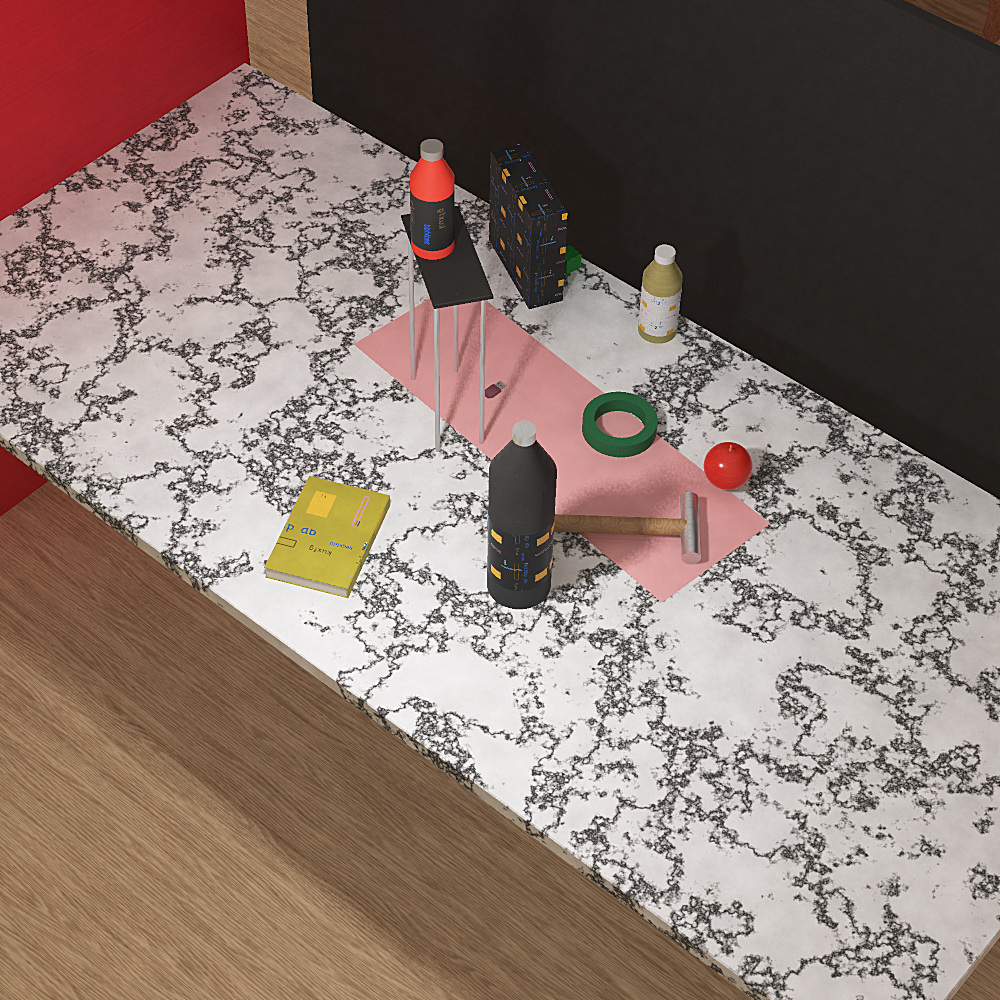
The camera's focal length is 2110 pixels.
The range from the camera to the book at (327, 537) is 291 cm.
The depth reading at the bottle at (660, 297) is 313 cm.
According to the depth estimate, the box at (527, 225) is 314 cm from the camera.
